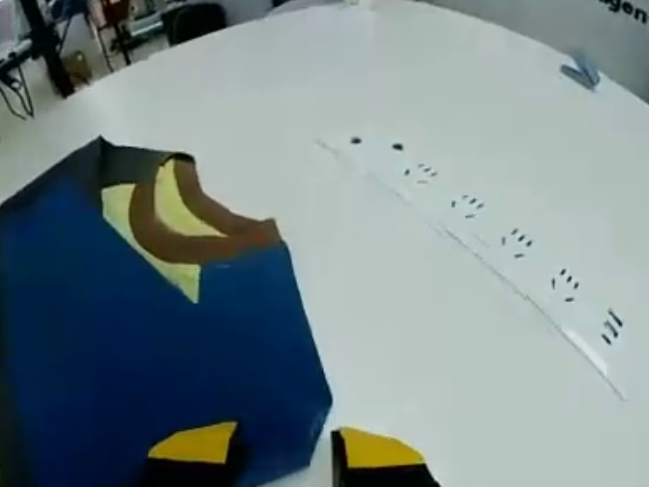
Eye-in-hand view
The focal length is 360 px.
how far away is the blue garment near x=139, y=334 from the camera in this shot 6.5 in
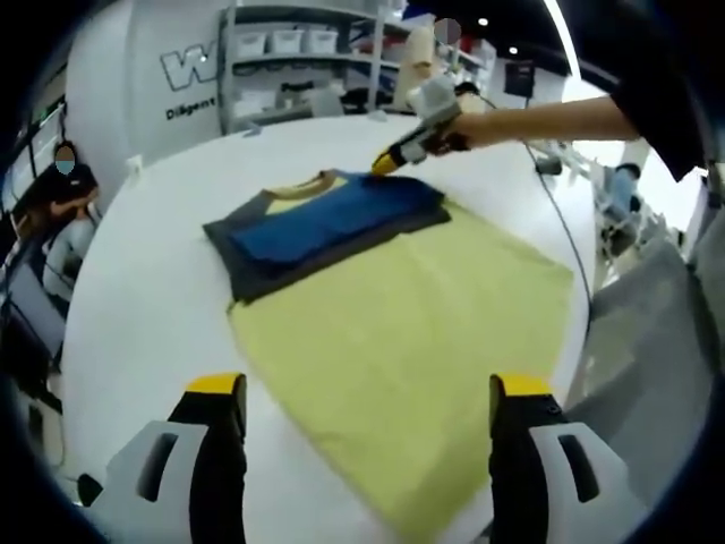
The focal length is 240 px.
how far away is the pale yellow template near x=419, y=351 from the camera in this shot 7.3 in
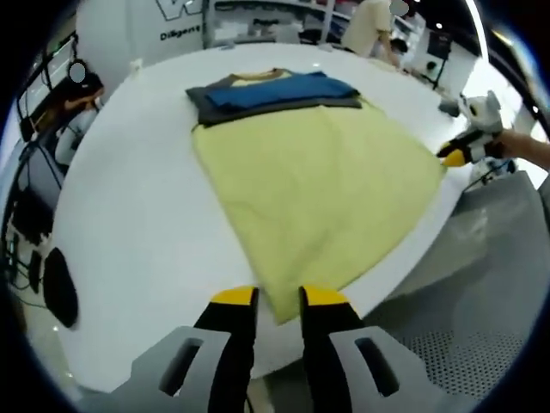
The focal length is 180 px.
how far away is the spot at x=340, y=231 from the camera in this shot 6.2 in
